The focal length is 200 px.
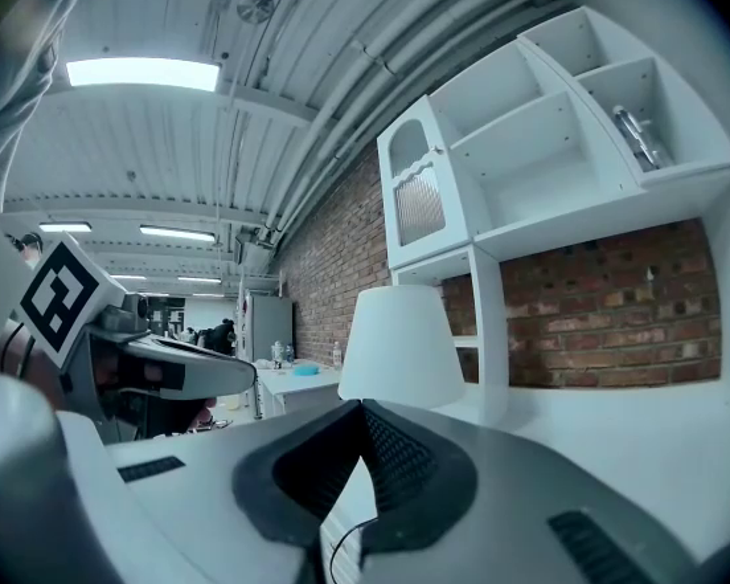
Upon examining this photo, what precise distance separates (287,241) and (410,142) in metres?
2.85

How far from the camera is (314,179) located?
71.98 inches

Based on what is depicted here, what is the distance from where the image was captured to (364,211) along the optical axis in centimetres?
140.2

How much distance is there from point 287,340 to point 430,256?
220.4cm

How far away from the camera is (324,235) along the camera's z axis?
194.1 cm

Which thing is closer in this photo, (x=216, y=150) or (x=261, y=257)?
(x=216, y=150)

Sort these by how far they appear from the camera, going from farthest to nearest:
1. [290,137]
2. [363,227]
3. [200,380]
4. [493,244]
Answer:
[290,137], [363,227], [493,244], [200,380]

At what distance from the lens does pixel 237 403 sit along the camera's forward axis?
216.6 centimetres

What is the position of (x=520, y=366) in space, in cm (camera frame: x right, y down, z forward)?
(53.5, 24.6, 56.0)

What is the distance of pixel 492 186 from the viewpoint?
0.62 meters

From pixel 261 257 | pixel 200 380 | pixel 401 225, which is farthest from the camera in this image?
pixel 261 257

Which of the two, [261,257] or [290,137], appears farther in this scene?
[261,257]

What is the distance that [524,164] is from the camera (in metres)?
0.52

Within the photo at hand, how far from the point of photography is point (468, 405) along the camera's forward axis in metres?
0.58

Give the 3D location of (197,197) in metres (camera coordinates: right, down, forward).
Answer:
(-2.333, -1.358, 2.220)

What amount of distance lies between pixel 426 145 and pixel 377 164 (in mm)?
858

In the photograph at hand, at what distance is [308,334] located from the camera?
2.11 m

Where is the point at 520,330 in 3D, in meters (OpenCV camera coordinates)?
(0.533, 0.124, 0.579)

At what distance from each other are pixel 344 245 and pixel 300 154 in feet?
2.79

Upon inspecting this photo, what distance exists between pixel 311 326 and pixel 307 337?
0.19m

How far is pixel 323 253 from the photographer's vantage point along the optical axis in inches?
75.82

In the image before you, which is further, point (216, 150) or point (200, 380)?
point (216, 150)

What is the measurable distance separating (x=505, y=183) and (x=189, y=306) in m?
5.71
